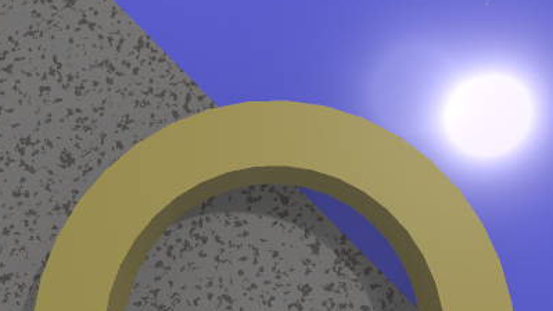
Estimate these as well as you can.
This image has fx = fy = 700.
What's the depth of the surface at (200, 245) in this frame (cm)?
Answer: 18.2 cm
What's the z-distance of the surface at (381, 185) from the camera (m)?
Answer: 0.162 m
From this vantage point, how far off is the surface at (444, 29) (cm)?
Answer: 19.8 cm
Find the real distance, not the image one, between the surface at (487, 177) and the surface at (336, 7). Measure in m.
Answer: 0.063 m
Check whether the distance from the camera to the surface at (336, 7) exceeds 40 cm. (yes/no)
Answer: no
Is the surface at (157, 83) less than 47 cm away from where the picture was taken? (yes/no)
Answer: yes
